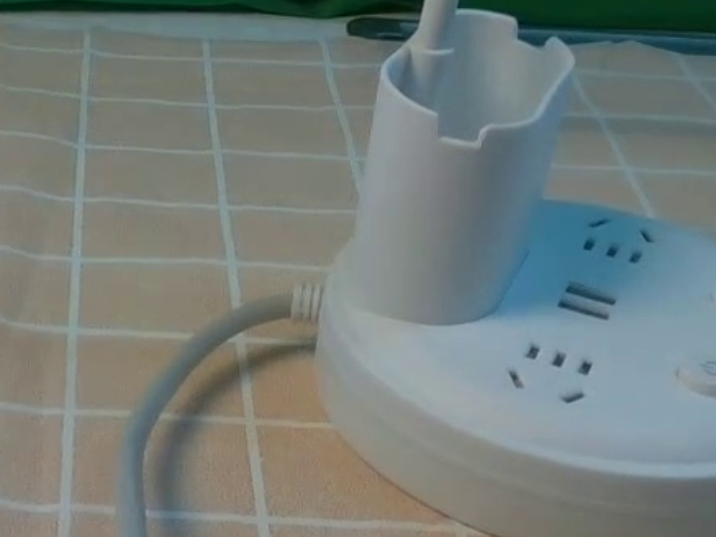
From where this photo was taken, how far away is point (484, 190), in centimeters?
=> Approximately 36.5 centimetres.
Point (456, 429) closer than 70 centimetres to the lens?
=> Yes.
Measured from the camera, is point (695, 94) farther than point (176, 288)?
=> Yes.
